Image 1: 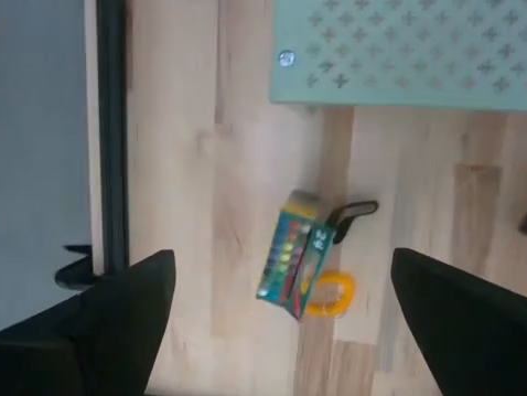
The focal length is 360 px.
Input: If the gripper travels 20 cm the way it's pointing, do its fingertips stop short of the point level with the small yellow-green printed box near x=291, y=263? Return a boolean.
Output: False
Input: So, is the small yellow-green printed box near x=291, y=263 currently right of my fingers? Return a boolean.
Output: True
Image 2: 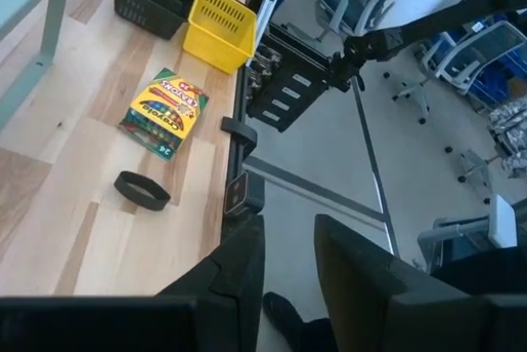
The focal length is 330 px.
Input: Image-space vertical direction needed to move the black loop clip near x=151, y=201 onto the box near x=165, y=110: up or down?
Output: Up
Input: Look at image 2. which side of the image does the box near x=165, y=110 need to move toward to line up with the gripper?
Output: Right
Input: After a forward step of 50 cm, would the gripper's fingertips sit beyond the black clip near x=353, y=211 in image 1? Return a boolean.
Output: True
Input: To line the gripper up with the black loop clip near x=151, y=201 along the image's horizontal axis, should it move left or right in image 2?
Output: Left
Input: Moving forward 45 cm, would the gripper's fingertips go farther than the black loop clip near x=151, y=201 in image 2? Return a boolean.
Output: True
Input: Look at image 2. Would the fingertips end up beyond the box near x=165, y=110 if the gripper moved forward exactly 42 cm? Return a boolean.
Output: True
